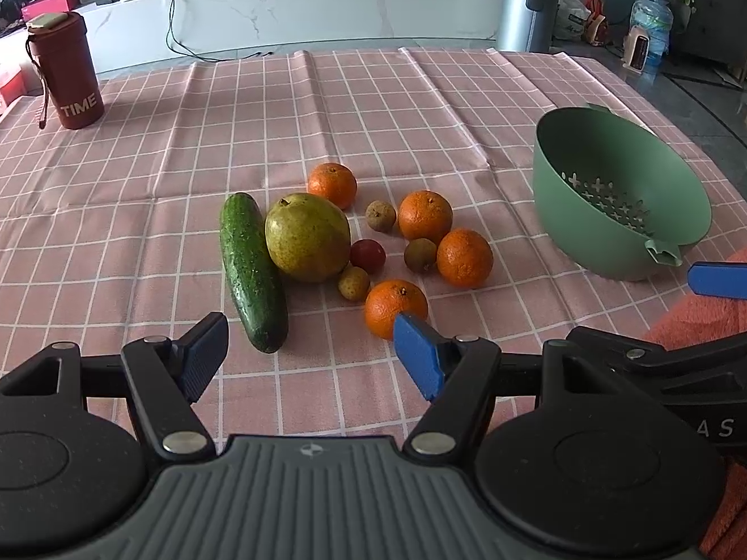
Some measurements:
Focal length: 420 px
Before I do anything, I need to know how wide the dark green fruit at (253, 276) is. Approx. 0.037 m.
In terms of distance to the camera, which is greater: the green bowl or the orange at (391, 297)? The green bowl.
